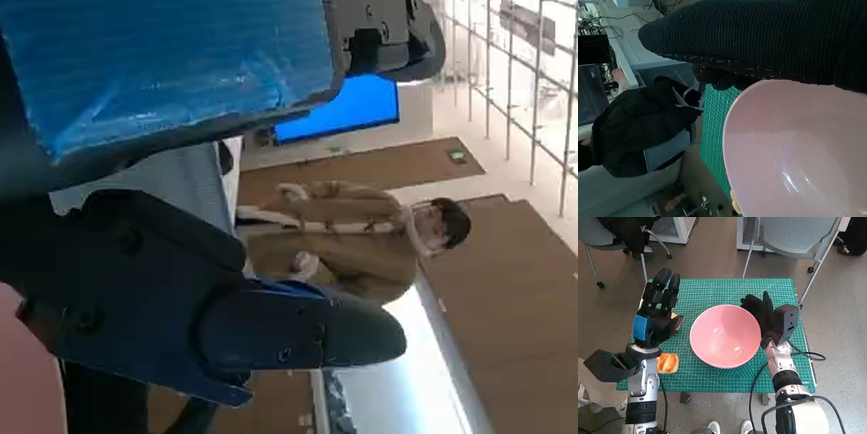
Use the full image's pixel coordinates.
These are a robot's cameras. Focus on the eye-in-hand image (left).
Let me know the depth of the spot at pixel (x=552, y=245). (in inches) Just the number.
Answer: 142.5
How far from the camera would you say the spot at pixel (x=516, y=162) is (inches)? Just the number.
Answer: 189.9
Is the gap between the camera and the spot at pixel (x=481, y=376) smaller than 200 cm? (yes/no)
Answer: No.
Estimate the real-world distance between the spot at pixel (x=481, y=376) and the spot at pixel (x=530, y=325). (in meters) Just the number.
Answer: 0.494
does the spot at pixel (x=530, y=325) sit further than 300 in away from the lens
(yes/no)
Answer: No.
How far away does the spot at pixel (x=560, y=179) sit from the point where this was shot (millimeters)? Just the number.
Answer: 4340
